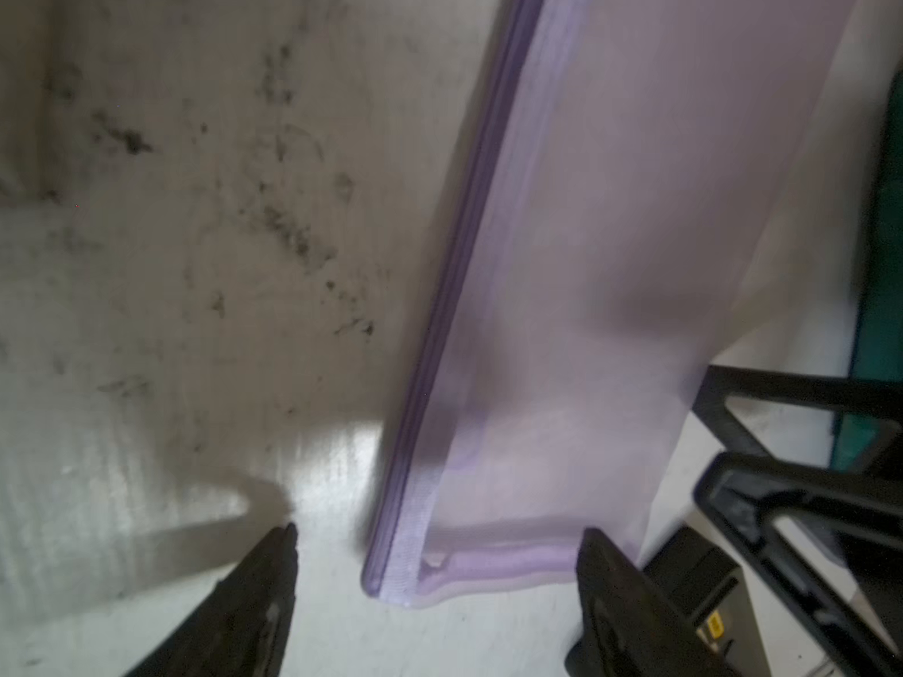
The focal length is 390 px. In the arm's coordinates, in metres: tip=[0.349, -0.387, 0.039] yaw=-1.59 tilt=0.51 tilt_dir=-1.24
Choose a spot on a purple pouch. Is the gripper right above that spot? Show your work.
Purple pouch: pixel (651, 99)
Going straight down, the gripper lands at: (409, 502)
Offset right in the picture ≈ 0.068 m
Offset up in the picture ≈ 0.100 m
Picture right, in the arm's axes = (cos(yaw), sin(yaw)) = (cos(-1.59), sin(-1.59)) = (-0.019, -1.000)
Picture up, in the arm's axes = (-sin(yaw), cos(yaw)) = (1.000, -0.019)
Move = offset right × picture right + offset up × picture up = 0.068 × (-0.019, -1.000) + 0.100 × (1.000, -0.019) = (0.099, -0.070) m
Goal = tip + move = (0.349, -0.387) + (0.099, -0.070) = (0.448, -0.457) m
Distance to move = √(0.099² + (-0.070)²) = 0.121 m
Lined up (within 0.02 m)? 0.121 ≥ 0.02, so no
